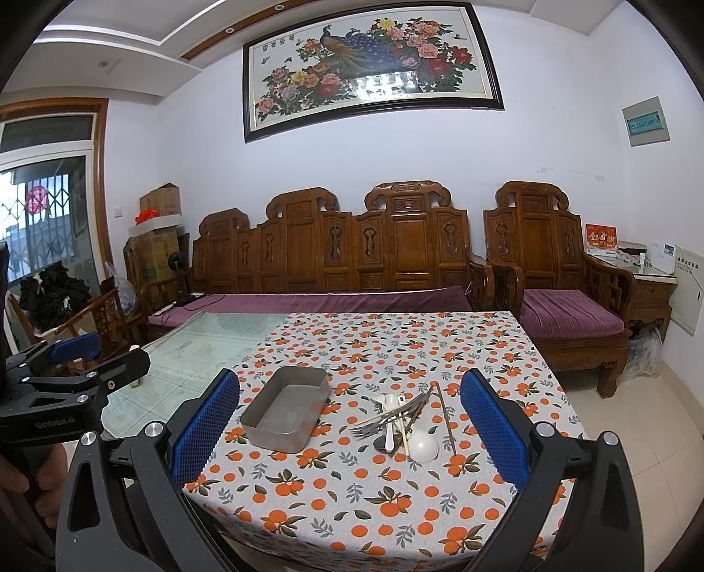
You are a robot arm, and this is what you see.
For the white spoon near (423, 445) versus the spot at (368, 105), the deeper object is the spot at (368, 105).
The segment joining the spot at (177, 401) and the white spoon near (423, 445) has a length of 0.60 m.
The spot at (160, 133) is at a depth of 1.86 m.
